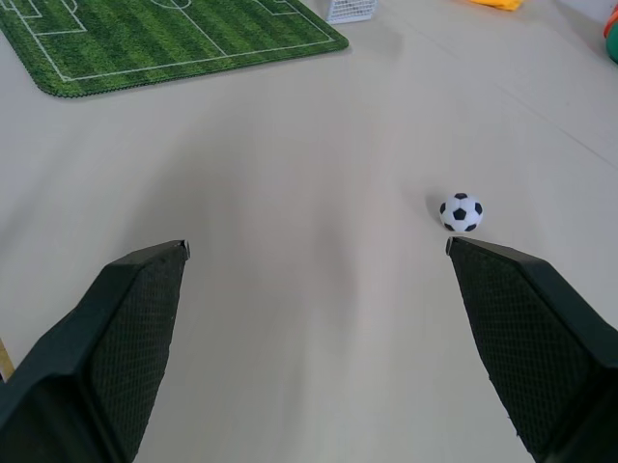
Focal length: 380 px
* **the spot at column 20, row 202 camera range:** 16.6 cm
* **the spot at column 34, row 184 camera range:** 17.4 cm
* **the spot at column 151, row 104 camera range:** 22.8 cm
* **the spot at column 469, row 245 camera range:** 9.3 cm
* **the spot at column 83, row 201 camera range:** 17.3 cm
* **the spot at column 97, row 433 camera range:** 6.0 cm
